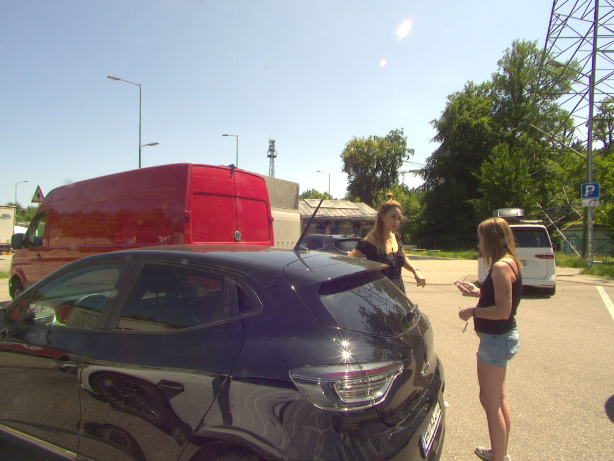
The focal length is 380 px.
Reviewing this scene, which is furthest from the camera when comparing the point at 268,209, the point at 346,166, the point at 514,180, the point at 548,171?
the point at 346,166

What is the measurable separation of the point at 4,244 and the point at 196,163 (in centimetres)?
3157

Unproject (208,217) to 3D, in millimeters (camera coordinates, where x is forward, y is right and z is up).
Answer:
(5124, -1348, 170)

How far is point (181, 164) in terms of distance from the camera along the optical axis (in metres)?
5.06

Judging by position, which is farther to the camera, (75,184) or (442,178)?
(442,178)

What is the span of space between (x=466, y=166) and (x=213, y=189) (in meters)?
53.2

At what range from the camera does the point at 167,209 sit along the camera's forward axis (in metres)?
5.09

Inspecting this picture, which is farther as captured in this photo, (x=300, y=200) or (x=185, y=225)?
(x=300, y=200)

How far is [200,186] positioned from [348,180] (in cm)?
6061

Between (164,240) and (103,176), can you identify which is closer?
(164,240)

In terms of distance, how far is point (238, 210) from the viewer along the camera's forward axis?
5.57 metres

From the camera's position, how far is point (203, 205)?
507 centimetres

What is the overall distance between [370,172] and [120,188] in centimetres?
6198

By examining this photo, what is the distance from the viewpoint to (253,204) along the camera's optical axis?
19.2 ft

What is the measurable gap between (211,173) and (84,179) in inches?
119

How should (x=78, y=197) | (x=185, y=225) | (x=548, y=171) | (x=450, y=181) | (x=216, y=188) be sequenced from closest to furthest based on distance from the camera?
1. (x=185, y=225)
2. (x=216, y=188)
3. (x=78, y=197)
4. (x=548, y=171)
5. (x=450, y=181)

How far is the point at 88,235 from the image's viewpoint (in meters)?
6.22

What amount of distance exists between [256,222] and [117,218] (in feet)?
7.00

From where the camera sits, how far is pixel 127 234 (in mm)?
5543

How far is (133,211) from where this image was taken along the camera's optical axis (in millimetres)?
5527

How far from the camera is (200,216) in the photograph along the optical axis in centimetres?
502

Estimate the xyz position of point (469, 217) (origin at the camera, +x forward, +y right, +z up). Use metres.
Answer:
(49.93, 21.26, 1.66)

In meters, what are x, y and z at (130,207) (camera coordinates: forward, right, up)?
(5.59, -2.64, 0.33)
